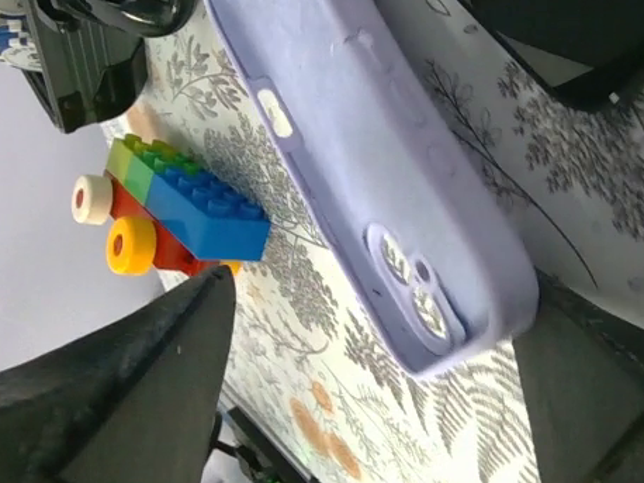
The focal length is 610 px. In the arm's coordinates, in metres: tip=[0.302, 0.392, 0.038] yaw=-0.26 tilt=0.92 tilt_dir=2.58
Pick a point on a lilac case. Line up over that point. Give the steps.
Lilac case: at (426, 247)
Spot straight below the gripper: (404, 259)
Offset right in the picture: about 0.010 m
Offset up in the picture: about 0.012 m
Picture right, in the arm's axes = (cos(yaw), sin(yaw)) = (cos(-0.26), sin(-0.26)) = (0.966, -0.257)
Picture up, in the arm's axes = (-sin(yaw), cos(yaw)) = (0.257, 0.966)
Move = offset right * picture right + offset up * picture up = 0.010 * (0.966, -0.257) + 0.012 * (0.257, 0.966) = (0.013, 0.009) m
New position = tip + move = (0.302, 0.392) + (0.013, 0.009) = (0.315, 0.401) m
Length of the move = sqrt(0.013^2 + 0.009^2) = 0.016 m
Already lined up (within 0.02 m)? 0.016 < 0.02, so yes
